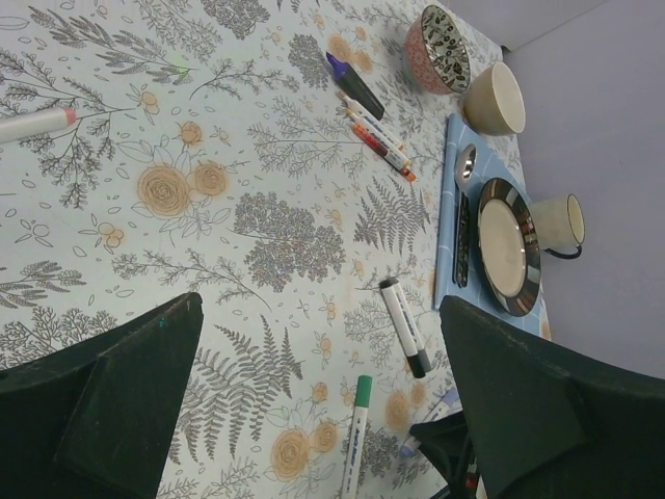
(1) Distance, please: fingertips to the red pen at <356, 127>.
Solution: 35.4 centimetres
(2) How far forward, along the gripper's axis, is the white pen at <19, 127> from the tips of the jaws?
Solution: 12.8 centimetres
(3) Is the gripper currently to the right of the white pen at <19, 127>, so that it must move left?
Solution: yep
